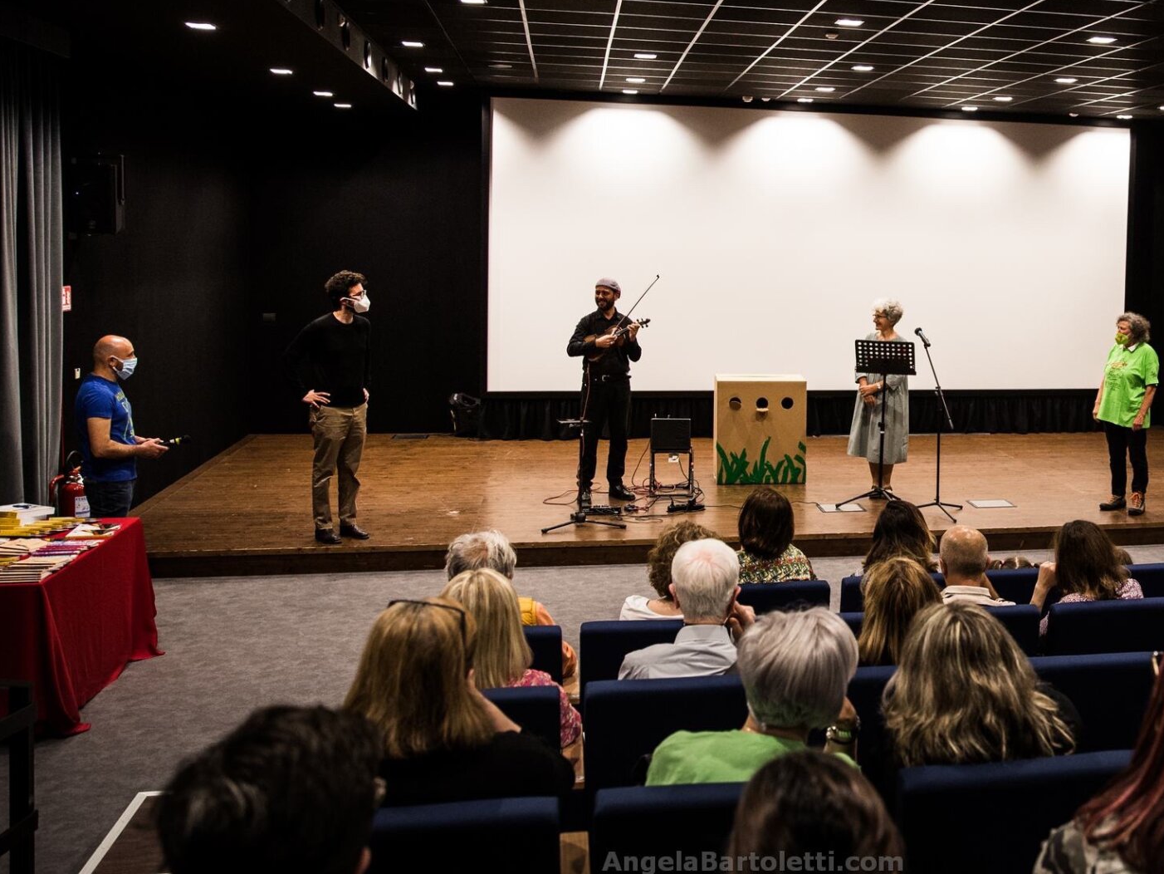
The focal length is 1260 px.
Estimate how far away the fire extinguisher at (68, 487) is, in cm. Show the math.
Endpoints: (73, 450), (84, 517)
Physical span: about 32.1 cm
Span in pixels = sqrt((84 - 73)^2 + (517 - 450)^2) = 68 px
Depth = focal length * physical span / span in pixels = 1260 * 32.1 / 68 = 594.8 cm
